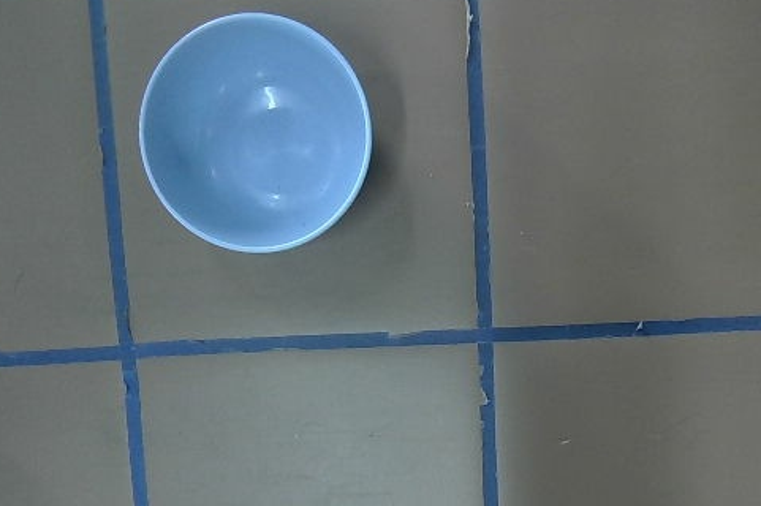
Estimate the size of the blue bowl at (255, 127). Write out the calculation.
True size ≈ 13.4 cm
Edge pixels: (255, 13), (255, 252)
Size in pixels = 252 - 13 = 239 px
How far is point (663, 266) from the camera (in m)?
0.477
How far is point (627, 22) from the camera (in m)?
0.460
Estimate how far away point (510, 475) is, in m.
0.496
